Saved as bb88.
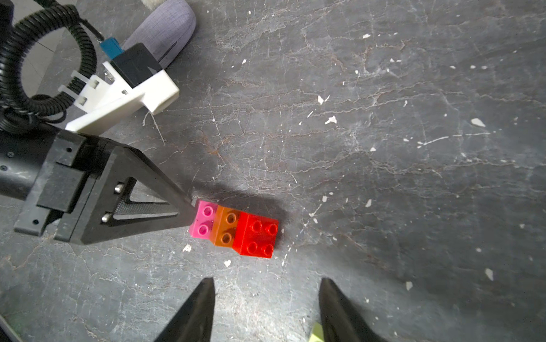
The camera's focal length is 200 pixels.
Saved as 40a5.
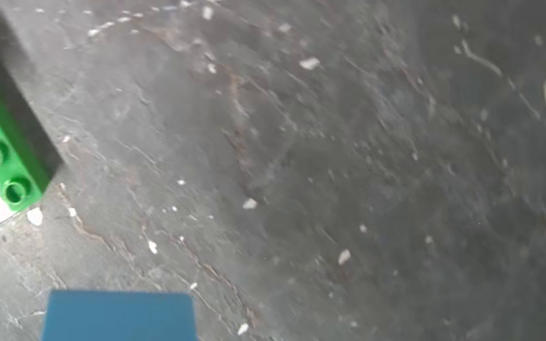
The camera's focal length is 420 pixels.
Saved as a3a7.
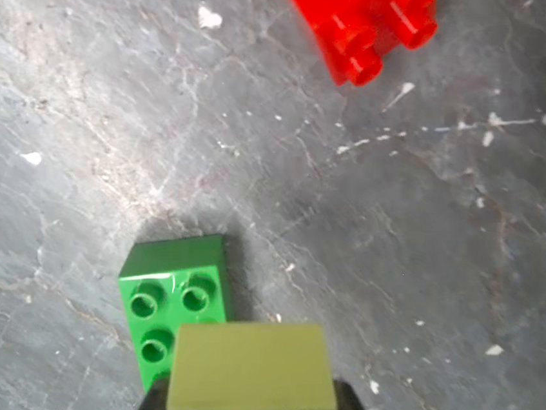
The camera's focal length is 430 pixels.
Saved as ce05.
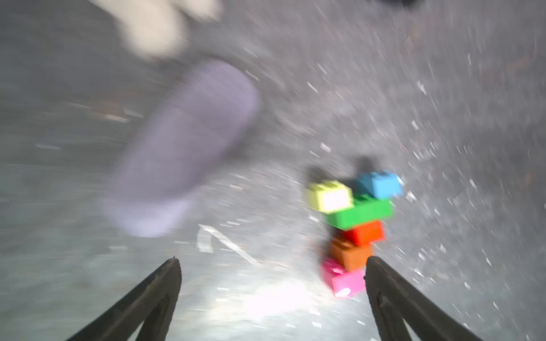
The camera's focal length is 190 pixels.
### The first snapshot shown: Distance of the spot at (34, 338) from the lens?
26.4 cm

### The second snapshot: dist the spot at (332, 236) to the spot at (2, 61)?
16.4 cm

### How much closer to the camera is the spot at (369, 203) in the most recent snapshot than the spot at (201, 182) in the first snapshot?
3.9 cm

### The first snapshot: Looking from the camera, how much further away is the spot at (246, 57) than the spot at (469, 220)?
9.9 cm

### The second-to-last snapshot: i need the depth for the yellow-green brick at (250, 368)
9.1 cm

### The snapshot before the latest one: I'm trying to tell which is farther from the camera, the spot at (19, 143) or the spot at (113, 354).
the spot at (113, 354)

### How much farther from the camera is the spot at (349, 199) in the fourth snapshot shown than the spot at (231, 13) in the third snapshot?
6.7 cm

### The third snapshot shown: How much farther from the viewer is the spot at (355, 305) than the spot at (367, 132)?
2.6 cm

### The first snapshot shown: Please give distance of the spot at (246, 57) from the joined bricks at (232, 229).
19.5 cm

